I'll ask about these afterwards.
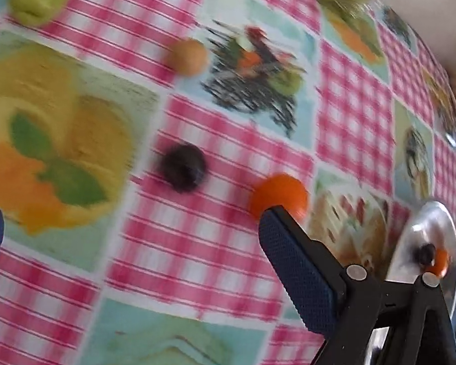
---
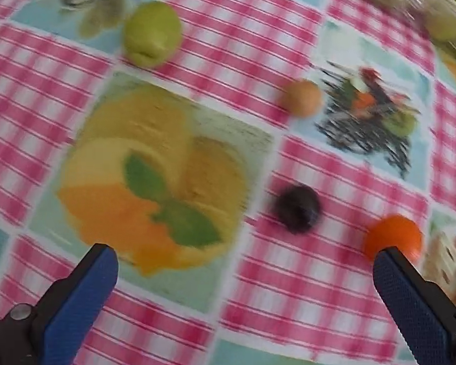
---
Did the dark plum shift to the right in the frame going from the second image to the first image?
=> no
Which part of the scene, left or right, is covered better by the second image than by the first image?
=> left
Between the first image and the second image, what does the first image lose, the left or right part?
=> left
